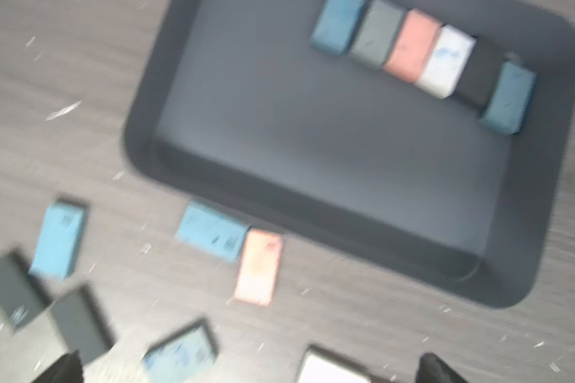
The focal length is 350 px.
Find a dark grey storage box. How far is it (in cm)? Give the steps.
Pixel: (153, 118)
Edges: (159, 29), (560, 174)
Apparent size = √((560 − 159)² + (174 − 29)²) = 426 px
Real size ≈ 27.4 cm
Distance = focal length × real size / apparent size = 350 × 27.4 / 426 = 22.5 cm
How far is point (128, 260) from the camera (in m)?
0.247
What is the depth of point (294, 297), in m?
0.246
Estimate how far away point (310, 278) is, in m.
0.247
